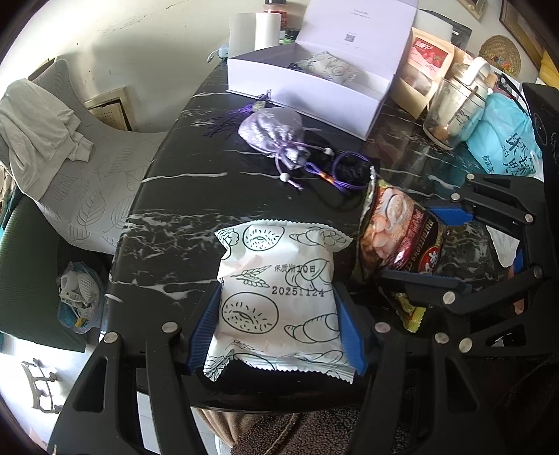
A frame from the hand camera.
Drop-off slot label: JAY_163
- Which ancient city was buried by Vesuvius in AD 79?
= Pompeii
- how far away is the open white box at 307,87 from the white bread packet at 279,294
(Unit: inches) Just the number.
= 9.7
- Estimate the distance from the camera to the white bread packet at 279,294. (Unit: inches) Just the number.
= 3.9
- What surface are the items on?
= A black marble-patterned table
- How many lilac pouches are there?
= One
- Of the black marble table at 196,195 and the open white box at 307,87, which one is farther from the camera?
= open white box
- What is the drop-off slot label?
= JAY_163
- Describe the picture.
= A gripper reaches toward a white patterned packet on a black marble-look table, with another robotic arm, a shiny snack packet, a lilac pouch and an open white box nearby.
